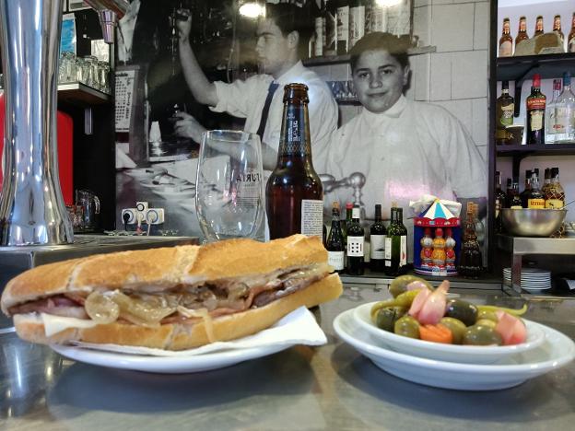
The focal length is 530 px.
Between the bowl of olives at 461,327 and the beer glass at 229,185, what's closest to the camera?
bowl of olives
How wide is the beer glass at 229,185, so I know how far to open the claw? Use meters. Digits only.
0.088
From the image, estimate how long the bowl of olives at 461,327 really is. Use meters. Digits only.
0.146
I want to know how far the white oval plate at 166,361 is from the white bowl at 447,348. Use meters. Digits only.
0.209
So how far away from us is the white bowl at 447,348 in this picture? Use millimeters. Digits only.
393
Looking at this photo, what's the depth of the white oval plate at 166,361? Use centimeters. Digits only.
39.3
